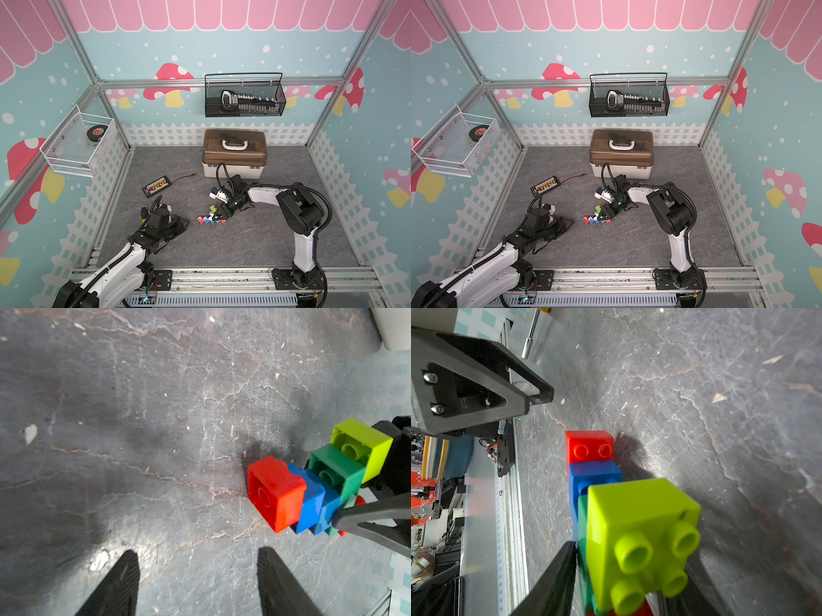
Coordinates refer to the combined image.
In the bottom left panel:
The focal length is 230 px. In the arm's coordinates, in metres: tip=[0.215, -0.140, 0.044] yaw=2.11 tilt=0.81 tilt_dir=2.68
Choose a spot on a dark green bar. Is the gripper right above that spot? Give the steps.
Dark green bar: pixel (336, 471)
Going straight down, the gripper lands at: (153, 532)
Offset right in the picture ≈ 0.125 m
Offset up in the picture ≈ 0.018 m
Picture right, in the arm's axes = (cos(yaw), sin(yaw)) = (cos(2.11), sin(2.11)) = (-0.513, 0.858)
Picture up, in the arm's axes = (-sin(yaw), cos(yaw)) = (-0.858, -0.513)
Move = offset right · picture right + offset up · picture up = 0.125 · (-0.513, 0.858) + 0.018 · (-0.858, -0.513) = (-0.080, 0.098) m
New position = tip + move = (0.215, -0.140) + (-0.080, 0.098) = (0.135, -0.042) m
Distance to move = √((-0.080)² + 0.098²) = 0.127 m
Lined up (within 0.02 m)? 0.127 ≥ 0.02, so no
